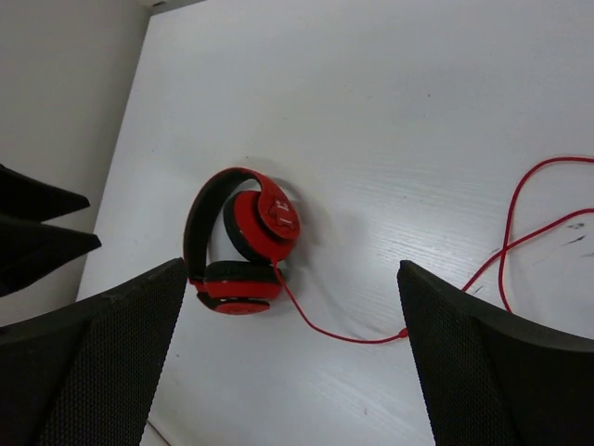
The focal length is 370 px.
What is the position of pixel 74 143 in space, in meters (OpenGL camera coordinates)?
(-0.487, 0.162, -0.762)

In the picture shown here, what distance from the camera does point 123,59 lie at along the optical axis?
2.620ft

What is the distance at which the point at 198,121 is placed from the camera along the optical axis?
598 millimetres

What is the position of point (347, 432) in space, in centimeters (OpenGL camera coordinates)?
(4.2, -21.1, -35.9)

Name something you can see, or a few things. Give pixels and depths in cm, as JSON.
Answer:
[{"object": "headphones", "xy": [243, 251], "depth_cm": 38.5}]

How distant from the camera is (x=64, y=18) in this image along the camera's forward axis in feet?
2.30

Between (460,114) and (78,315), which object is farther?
(460,114)

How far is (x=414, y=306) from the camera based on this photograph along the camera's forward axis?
12.7cm

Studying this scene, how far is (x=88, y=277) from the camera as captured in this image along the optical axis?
0.75 meters

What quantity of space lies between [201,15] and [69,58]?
303 millimetres

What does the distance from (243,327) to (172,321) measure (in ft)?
1.14

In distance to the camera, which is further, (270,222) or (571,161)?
(270,222)

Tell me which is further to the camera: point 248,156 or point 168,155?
point 168,155

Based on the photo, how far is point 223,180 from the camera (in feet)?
1.60

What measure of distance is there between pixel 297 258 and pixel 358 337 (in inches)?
4.55

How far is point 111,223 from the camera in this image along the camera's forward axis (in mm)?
726

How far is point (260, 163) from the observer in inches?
19.42

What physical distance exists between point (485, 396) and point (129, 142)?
2.591ft
